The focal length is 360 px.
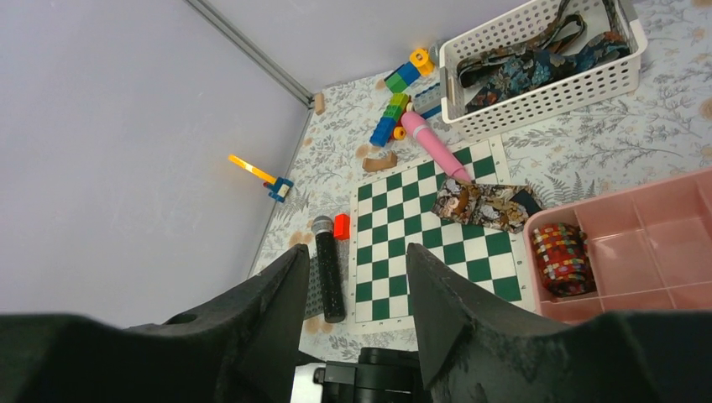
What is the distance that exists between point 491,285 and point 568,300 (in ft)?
0.42

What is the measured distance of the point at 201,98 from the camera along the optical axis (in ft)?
2.97

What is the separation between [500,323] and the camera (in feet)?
0.22

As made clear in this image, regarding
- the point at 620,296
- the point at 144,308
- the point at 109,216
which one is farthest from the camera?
the point at 144,308

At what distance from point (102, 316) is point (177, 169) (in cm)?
35.5

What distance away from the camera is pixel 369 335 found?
2.104 ft

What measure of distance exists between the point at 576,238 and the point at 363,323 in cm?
38.3

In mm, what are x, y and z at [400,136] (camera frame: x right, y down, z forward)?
(88, -151, 792)

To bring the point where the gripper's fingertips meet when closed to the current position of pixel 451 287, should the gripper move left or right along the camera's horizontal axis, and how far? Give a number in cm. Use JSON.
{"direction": "right", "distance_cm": 2.5}

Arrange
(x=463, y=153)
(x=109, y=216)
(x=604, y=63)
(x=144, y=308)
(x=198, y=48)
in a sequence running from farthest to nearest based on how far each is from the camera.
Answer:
(x=198, y=48)
(x=144, y=308)
(x=109, y=216)
(x=463, y=153)
(x=604, y=63)

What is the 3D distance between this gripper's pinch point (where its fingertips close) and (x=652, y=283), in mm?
436

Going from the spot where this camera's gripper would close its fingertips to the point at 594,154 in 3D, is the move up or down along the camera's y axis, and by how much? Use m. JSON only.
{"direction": "up", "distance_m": 0.096}

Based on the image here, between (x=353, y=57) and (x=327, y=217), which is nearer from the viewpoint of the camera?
(x=327, y=217)

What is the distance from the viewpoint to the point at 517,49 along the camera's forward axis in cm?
68.3

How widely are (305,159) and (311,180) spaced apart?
0.09m

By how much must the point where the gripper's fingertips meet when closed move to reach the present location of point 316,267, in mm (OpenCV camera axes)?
(-91, 113, 624)

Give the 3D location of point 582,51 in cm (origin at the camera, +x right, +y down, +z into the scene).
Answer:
(35.7, -24.7, 57.6)

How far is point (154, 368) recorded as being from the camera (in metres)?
0.04

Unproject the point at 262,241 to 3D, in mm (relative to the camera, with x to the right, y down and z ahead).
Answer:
(-257, 94, 962)

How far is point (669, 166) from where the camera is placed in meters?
0.48

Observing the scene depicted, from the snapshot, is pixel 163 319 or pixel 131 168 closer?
pixel 131 168

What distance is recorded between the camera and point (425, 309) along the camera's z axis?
0.364 feet

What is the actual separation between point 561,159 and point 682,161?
145 mm

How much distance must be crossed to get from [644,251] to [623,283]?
45mm

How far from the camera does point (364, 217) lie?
767 mm

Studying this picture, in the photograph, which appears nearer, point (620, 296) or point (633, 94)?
point (620, 296)

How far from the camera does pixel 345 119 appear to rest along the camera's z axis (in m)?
0.96
